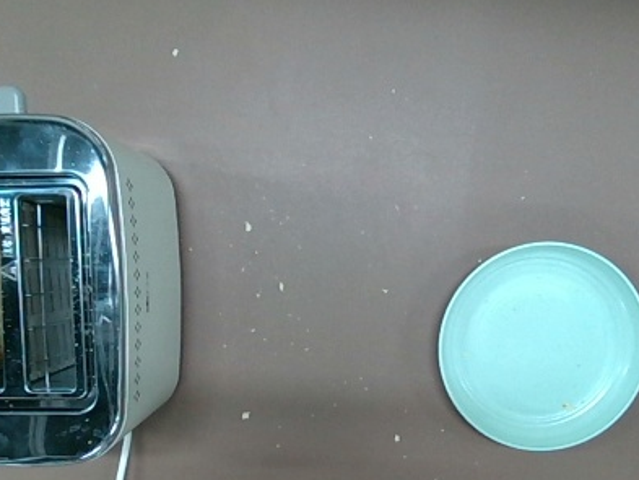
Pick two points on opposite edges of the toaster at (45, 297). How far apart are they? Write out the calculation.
Real size ≈ 24.1 cm
Edge pixels: (33, 114), (57, 463)
Size in the image = √((57 - 33)² + (463 - 114)²) = 350 px
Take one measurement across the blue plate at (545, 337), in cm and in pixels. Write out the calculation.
Real size ≈ 19.7 cm
Edge pixels: (544, 243), (544, 449)
Size in the image = 449 - 243 = 206 px
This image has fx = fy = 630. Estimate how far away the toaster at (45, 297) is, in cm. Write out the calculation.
Depth = focal length · real size / size in the image = 630 · 24.1 / 350 = 43.4 cm
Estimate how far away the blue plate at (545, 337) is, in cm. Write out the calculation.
Depth = focal length · real size / size in the image = 630 · 19.7 / 206 = 60.2 cm
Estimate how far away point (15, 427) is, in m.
0.442
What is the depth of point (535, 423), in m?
0.605
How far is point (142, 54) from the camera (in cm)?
59.0
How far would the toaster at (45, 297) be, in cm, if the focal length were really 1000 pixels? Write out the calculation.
Depth = focal length · real size / size in the image = 1000 · 24.1 / 350 = 68.9 cm
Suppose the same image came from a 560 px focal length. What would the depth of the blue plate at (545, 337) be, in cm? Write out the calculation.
Depth = focal length · real size / size in the image = 560 · 19.7 / 206 = 53.6 cm
